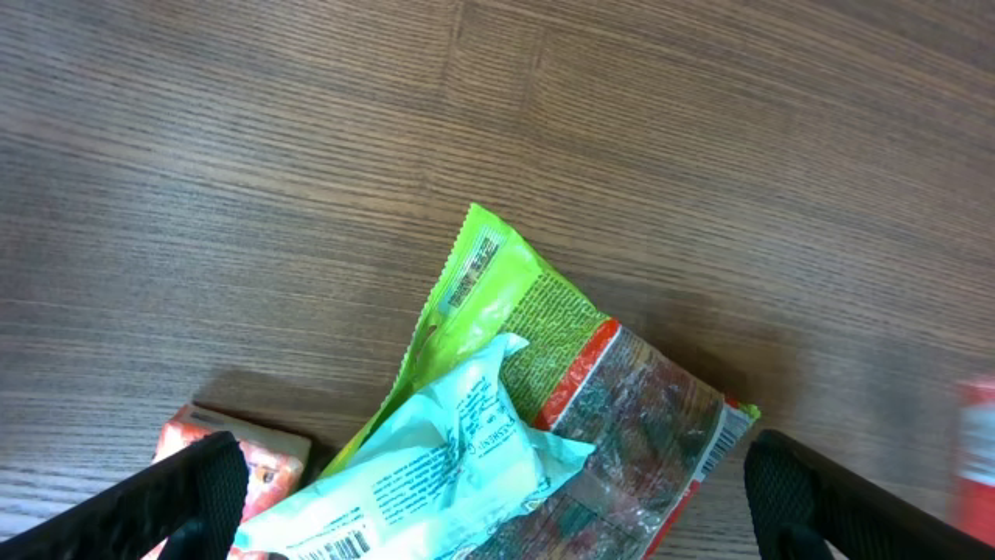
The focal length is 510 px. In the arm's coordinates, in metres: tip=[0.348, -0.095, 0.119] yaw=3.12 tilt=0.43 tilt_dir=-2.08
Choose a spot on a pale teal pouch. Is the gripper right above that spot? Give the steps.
Pale teal pouch: at (454, 469)
Going straight down, the gripper lands at: (436, 339)
Gap right in the picture ≈ 0.004 m
Gap up in the picture ≈ -0.040 m
Picture right, in the arm's axes = (cos(yaw), sin(yaw)) = (cos(3.12), sin(3.12)) = (-1.000, 0.022)
Picture up, in the arm's axes = (-sin(yaw), cos(yaw)) = (-0.022, -1.000)
Move = gap right × picture right + gap up × picture up = 0.004 × (-1.000, 0.022) + (-0.040) × (-0.022, -1.000) = (-0.003, 0.040) m
New position = tip + move = (0.348, -0.095) + (-0.003, 0.040) = (0.345, -0.055) m
Length of the move = √((-0.003)² + 0.040²) = 0.040 m
Lined up (within 0.02 m)? 0.040 ≥ 0.02, so no
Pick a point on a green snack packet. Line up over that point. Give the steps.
Green snack packet: at (599, 391)
Going straight down, the gripper lands at: (436, 339)
Gap right in the picture ≈ 0.071 m
Gap up in the picture ≈ -0.023 m
Picture right, in the arm's axes = (cos(yaw), sin(yaw)) = (cos(3.12), sin(3.12)) = (-1.000, 0.022)
Picture up, in the arm's axes = (-sin(yaw), cos(yaw)) = (-0.022, -1.000)
Move = gap right × picture right + gap up × picture up = 0.071 × (-1.000, 0.022) + (-0.023) × (-0.022, -1.000) = (-0.070, 0.025) m
New position = tip + move = (0.348, -0.095) + (-0.070, 0.025) = (0.278, -0.070) m
Length of the move = √((-0.070)² + 0.025²) = 0.074 m
Lined up to begin with (within 0.02 m)? 0.074 ≥ 0.02, so no
